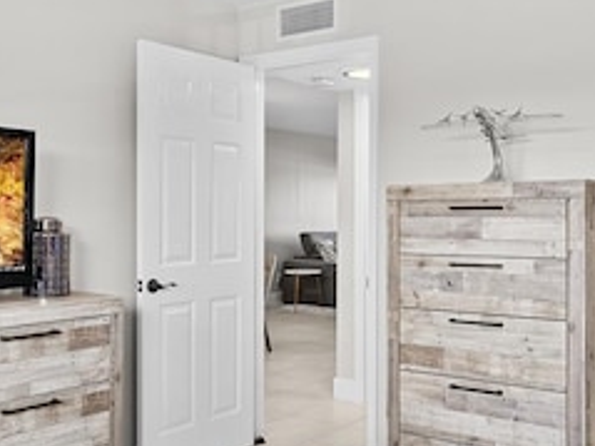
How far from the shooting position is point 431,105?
12.5 feet

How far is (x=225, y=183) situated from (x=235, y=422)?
1.28 m

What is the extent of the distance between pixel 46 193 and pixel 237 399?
150 cm

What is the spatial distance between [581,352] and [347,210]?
9.16 ft

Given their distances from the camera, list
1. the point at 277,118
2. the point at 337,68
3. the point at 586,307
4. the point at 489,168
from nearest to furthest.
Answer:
the point at 586,307
the point at 489,168
the point at 337,68
the point at 277,118

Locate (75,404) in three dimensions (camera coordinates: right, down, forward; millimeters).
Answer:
(-850, 703, 3078)

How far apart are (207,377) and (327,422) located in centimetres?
107

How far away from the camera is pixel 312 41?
4232mm

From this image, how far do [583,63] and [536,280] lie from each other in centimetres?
101

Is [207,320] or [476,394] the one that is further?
[207,320]

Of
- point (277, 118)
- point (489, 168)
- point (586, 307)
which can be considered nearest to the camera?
point (586, 307)

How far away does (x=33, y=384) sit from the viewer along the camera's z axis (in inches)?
115

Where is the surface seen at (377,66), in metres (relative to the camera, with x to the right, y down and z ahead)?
(0.41, -0.79, 3.97)

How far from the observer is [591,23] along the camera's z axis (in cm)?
333

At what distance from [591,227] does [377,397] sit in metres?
1.43

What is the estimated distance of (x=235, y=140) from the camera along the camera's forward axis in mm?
4282

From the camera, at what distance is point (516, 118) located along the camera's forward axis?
3504mm

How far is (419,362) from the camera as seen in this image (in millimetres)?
3317

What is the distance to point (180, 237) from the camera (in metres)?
3.96

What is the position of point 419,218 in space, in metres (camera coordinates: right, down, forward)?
(0.53, -0.02, 3.35)

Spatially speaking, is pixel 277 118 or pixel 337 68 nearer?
pixel 337 68

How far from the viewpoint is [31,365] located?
2.92 m
